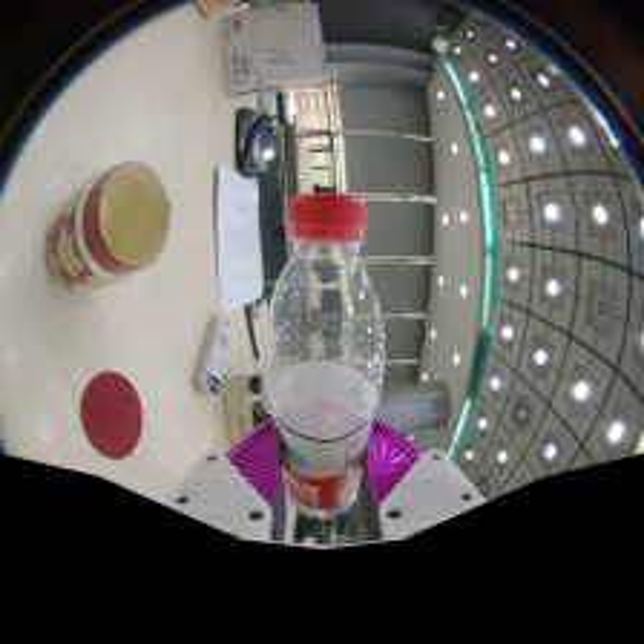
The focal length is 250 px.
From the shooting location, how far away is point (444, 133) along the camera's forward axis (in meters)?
3.136

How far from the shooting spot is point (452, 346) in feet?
13.663

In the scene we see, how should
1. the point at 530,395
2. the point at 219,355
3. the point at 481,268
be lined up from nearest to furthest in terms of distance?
the point at 219,355
the point at 530,395
the point at 481,268

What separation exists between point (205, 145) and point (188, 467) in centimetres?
52.8

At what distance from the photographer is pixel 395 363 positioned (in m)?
6.260

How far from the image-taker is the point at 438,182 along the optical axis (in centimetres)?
401.1

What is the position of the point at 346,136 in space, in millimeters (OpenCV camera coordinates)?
(445, -3586, 3902)

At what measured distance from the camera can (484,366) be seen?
3040 mm

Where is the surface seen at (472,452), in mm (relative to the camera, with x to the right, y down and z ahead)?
(2272, 2010, 2904)

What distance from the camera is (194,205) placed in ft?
1.081

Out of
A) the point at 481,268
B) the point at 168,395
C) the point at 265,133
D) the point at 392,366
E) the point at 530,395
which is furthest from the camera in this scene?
the point at 392,366

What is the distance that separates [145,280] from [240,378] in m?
0.242

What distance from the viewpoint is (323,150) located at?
3.999 meters

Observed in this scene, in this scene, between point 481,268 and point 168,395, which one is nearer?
point 168,395

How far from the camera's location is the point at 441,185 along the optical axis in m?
3.921

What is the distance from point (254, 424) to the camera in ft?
1.378

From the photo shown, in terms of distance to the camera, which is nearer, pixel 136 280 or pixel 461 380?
pixel 136 280

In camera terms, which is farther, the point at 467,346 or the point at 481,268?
the point at 467,346

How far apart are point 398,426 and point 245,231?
4.646 metres

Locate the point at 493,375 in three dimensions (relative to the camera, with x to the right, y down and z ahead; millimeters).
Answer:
(2243, 721, 2709)

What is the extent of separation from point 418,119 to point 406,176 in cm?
142.8

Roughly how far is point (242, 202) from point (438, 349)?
5.130m

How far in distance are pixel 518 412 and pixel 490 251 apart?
2129mm
